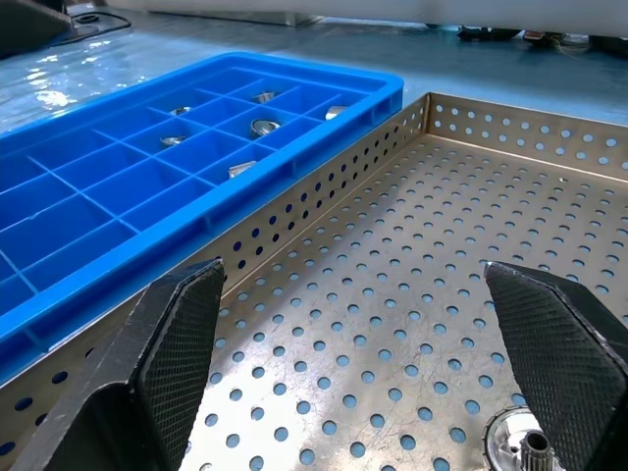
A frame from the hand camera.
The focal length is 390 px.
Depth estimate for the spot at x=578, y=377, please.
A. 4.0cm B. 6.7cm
B

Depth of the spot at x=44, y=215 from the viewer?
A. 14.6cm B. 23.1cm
B

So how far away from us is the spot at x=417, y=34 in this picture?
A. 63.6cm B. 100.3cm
A

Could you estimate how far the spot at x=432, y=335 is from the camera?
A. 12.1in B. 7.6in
B

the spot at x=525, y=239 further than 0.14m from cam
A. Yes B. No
A

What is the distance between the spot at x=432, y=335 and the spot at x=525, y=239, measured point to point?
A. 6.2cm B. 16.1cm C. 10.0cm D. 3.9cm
C

